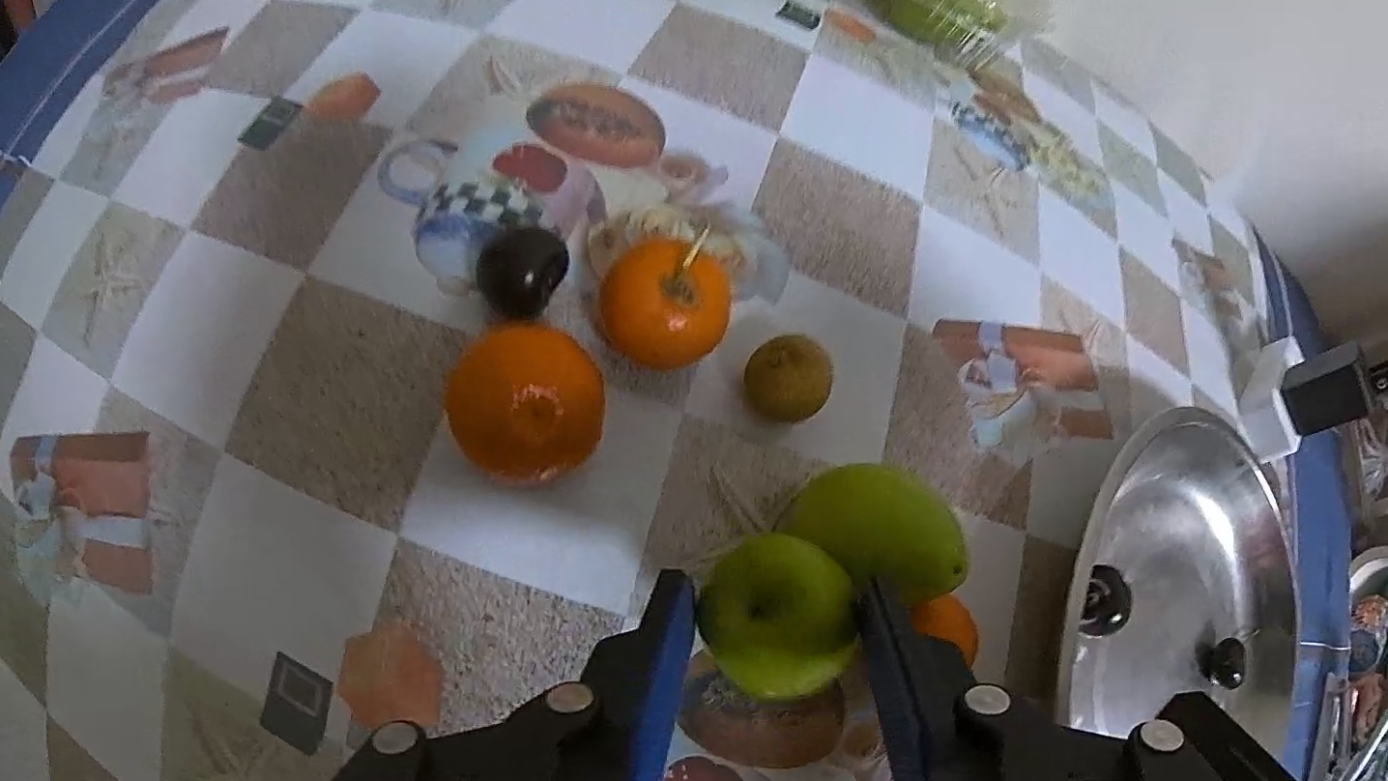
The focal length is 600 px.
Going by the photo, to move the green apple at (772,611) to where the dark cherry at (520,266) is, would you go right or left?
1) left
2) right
1) left
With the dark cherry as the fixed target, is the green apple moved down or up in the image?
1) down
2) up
2) up
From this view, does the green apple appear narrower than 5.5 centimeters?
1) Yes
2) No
1) Yes
